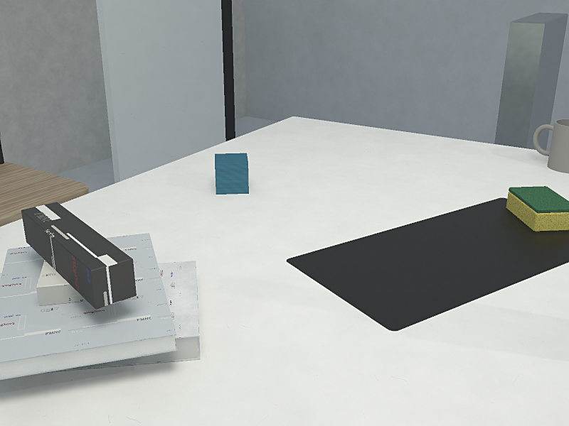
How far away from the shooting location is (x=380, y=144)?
1.348 meters

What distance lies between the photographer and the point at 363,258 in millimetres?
824

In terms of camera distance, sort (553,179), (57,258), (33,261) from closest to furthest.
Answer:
(57,258) → (33,261) → (553,179)

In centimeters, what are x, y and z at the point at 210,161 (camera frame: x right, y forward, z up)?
(-14.6, 122.8, 10.1)

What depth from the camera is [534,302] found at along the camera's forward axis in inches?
28.27

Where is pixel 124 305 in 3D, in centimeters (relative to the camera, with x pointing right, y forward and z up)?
(-15.9, 62.1, -9.2)

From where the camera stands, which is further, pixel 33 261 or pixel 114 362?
pixel 33 261

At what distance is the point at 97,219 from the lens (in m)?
0.948

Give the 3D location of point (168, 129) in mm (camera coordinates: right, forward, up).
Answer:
(-474, 2568, 343)

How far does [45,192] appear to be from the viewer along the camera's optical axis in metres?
1.666

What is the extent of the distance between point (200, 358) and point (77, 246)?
0.528ft

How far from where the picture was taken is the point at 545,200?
92.8cm

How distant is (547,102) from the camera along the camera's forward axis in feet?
6.880

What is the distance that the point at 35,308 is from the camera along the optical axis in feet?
2.019

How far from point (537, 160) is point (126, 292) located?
0.941 metres

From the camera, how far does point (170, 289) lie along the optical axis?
68.9cm

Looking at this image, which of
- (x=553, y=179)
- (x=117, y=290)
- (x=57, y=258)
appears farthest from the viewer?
(x=553, y=179)

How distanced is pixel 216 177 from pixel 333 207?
0.666 ft

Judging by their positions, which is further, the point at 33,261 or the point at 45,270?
the point at 33,261

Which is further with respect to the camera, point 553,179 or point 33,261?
point 553,179

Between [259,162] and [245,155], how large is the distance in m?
0.146

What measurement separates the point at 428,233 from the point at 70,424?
0.560 m

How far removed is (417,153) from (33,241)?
0.831 metres
